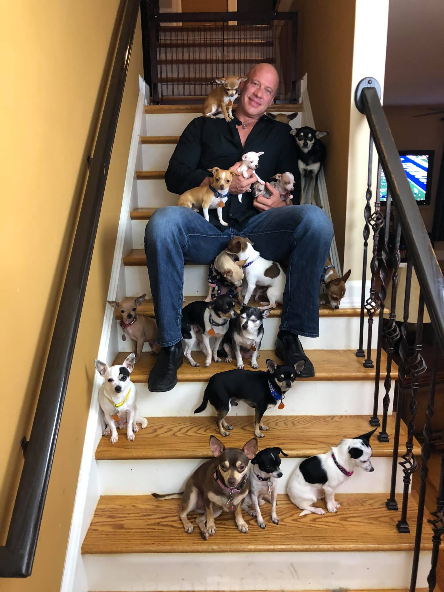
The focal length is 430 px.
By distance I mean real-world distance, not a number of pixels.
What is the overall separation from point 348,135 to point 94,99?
1.10m

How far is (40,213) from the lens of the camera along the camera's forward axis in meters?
1.21

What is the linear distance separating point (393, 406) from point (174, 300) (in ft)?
4.20

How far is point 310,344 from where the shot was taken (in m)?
1.98

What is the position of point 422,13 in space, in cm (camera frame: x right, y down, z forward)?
(132, -186, 284)

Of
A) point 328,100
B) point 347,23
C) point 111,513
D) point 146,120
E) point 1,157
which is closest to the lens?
point 1,157

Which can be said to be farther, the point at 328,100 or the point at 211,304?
the point at 328,100

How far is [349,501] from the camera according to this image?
156 centimetres

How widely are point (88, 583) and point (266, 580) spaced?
0.60m

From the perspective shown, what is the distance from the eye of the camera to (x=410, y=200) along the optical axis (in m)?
1.38

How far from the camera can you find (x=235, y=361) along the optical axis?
1901mm

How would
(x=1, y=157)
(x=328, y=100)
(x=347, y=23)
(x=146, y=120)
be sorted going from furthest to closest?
(x=146, y=120), (x=328, y=100), (x=347, y=23), (x=1, y=157)

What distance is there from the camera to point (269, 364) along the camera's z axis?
155 cm

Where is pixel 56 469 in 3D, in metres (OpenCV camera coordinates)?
(-0.49, 0.51, 1.27)

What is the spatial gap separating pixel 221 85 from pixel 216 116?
0.23 metres

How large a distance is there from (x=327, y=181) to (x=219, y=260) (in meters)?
0.81

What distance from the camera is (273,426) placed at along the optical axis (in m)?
1.71

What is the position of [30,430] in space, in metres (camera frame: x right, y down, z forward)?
(-0.49, 0.34, 1.10)

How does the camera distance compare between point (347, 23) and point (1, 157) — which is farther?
point (347, 23)

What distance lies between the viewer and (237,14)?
2.89 metres

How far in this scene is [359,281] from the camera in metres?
2.02

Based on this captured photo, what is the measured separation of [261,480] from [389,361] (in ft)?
2.01

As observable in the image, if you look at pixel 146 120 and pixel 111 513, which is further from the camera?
pixel 146 120
